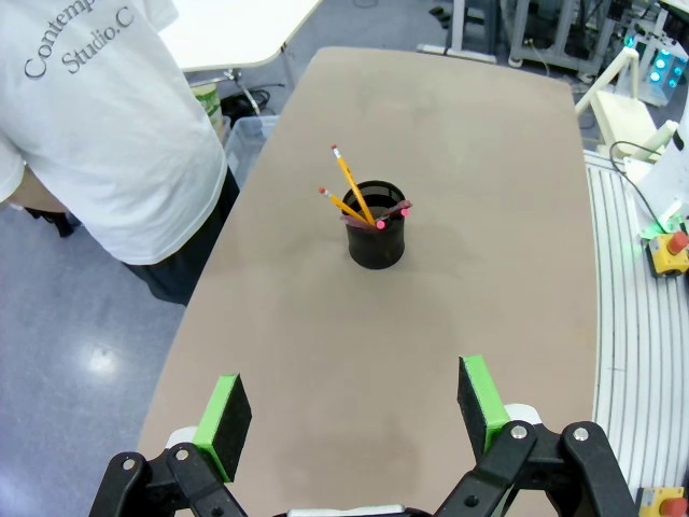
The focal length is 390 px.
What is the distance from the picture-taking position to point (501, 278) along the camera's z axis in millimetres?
536

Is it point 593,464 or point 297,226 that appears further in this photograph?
point 297,226

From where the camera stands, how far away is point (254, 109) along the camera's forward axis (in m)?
2.098

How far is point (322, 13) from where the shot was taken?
9.163 ft

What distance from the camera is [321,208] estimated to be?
622mm

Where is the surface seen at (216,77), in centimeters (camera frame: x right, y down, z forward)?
(-90.9, -131.3, 241.0)

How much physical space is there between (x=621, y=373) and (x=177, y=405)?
74.3cm

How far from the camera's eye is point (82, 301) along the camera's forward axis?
1.691 metres

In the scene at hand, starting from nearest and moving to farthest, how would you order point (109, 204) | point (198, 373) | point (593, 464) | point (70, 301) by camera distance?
point (593, 464), point (198, 373), point (109, 204), point (70, 301)

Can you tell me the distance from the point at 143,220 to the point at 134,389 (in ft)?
3.926

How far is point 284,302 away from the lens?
551 mm

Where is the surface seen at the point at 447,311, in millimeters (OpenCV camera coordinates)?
(137, 64, 522)

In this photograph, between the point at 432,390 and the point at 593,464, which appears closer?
the point at 593,464

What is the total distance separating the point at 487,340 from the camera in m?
0.496

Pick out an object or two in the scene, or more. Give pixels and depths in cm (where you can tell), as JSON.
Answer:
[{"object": "pen holder", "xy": [376, 240], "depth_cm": 49.8}, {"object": "pencils", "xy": [353, 187]}]

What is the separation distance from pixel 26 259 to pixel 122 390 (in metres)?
1.268

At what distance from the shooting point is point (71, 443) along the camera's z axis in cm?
135.5

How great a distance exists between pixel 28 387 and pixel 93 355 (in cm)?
52.4
